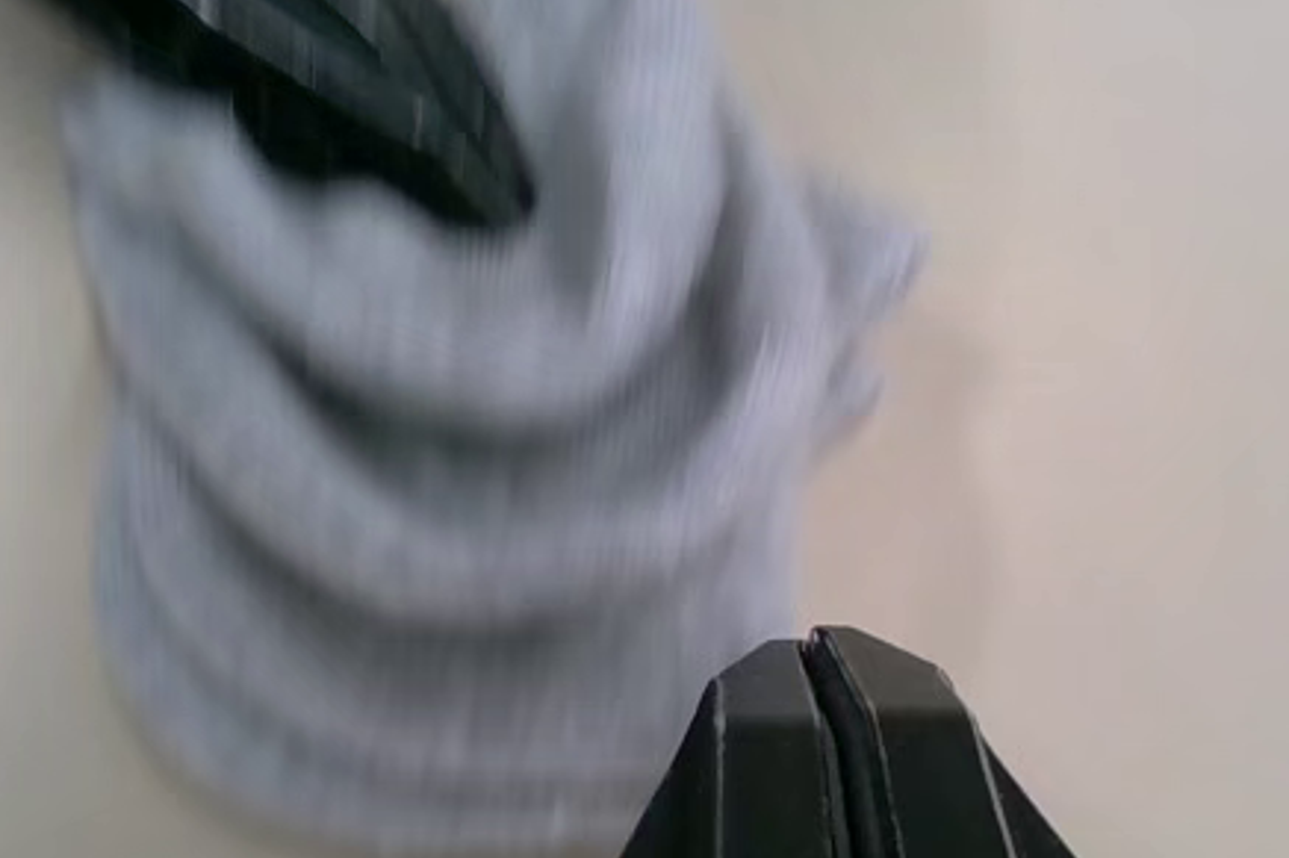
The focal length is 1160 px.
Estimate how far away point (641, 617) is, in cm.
10.6
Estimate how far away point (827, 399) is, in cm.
11.8
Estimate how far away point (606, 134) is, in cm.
12.4
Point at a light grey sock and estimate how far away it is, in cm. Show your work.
Pixel: (452, 505)
Endpoints: (116, 416), (866, 361)
Size in pixels = sqrt((866 - 116)^2 + (416 - 361)^2) = 752 px
Real size: about 7.8 cm
Distance = focal length * real size / size in pixels = 1160 * 7.8 / 752 = 12.0 cm
